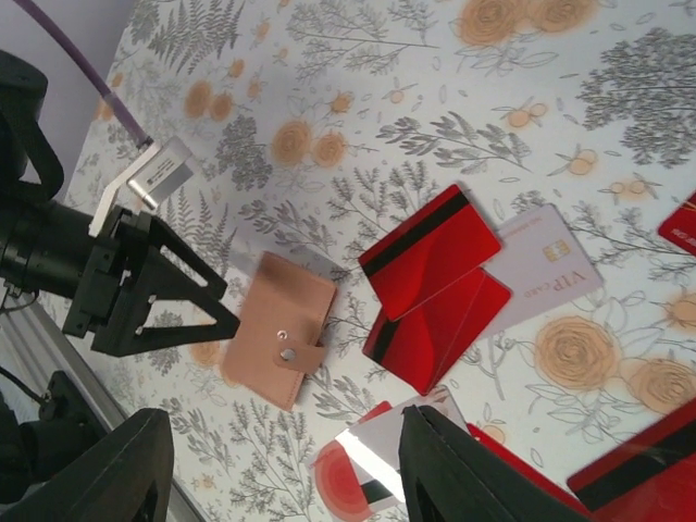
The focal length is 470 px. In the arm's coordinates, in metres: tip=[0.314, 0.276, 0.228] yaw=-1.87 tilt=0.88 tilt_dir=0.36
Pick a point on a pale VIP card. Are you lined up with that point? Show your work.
Pale VIP card: at (541, 265)
Going straight down, the gripper lands at: (525, 389)
Error right in the image ≈ 0.015 m
Error up in the image ≈ 0.069 m
Image right, in the arm's axes = (cos(yaw), sin(yaw)) = (cos(-1.87), sin(-1.87)) = (-0.295, -0.956)
Image up, in the arm's axes = (-sin(yaw), cos(yaw)) = (0.956, -0.295)
Move = error right × image right + error up × image up = 0.015 × (-0.295, -0.956) + 0.069 × (0.956, -0.295) = (0.062, -0.035) m
Target = tip + move = (0.314, 0.276) + (0.062, -0.035) = (0.376, 0.241) m
Length of the move = √(0.062² + (-0.035)²) = 0.071 m
Lined up (within 0.02 m)? 0.071 ≥ 0.02, so no
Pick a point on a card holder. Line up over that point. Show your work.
Card holder: at (275, 352)
Going straight down, the gripper lands at: (525, 389)
Error right in the image ≈ -0.168 m
Error up in the image ≈ 0.023 m
Image right, in the arm's axes = (cos(yaw), sin(yaw)) = (cos(-1.87), sin(-1.87)) = (-0.295, -0.956)
Image up, in the arm's axes = (-sin(yaw), cos(yaw)) = (0.956, -0.295)
Move = error right × image right + error up × image up = -0.168 × (-0.295, -0.956) + 0.023 × (0.956, -0.295) = (0.072, 0.154) m
Target = tip + move = (0.314, 0.276) + (0.072, 0.154) = (0.386, 0.430) m
Length of the move = √(0.072² + 0.154²) = 0.170 m
Already lined up (within 0.02 m)? 0.170 ≥ 0.02, so no
